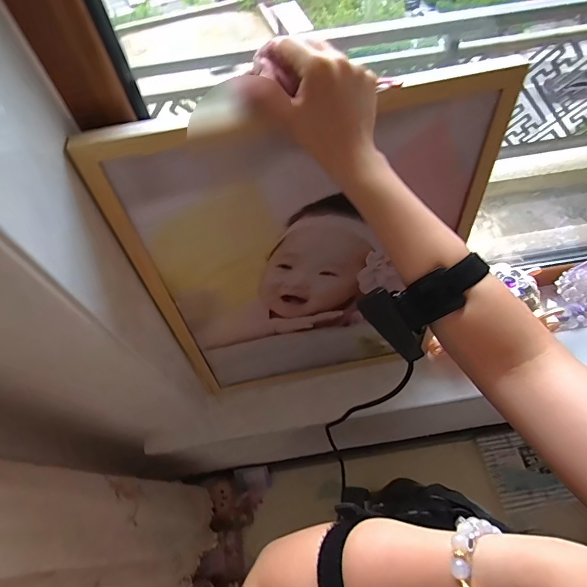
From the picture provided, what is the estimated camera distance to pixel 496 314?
0.975ft

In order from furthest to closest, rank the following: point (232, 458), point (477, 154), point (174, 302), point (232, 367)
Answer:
point (232, 458)
point (232, 367)
point (174, 302)
point (477, 154)

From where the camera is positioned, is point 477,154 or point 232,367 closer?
point 477,154

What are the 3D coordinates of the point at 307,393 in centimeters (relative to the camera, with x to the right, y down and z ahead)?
(2.7, 20.0, 78.7)

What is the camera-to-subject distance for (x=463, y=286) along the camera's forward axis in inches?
12.23

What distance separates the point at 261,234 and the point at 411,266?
0.734ft

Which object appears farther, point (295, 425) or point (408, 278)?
point (295, 425)

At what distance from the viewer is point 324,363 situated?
760 millimetres

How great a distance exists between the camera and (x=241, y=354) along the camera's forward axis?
73.6 centimetres

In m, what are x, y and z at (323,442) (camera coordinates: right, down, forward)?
(0.095, 0.477, 1.256)

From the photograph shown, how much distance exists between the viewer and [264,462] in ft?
4.172

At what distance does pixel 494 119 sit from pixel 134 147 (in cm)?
36.4

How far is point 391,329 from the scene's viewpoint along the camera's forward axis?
1.148ft

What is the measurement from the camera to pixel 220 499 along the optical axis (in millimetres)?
1231

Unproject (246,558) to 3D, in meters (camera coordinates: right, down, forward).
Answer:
(-0.144, 0.805, 1.193)

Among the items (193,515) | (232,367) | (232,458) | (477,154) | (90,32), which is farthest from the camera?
(232,458)

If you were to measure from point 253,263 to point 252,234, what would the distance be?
0.174 ft

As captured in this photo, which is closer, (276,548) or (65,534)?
(276,548)

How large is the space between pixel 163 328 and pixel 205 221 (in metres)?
0.189

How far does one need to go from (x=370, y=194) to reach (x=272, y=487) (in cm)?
118.5

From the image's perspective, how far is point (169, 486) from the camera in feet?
2.880

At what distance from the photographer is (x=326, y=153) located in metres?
0.336

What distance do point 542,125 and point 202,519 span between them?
1988 millimetres
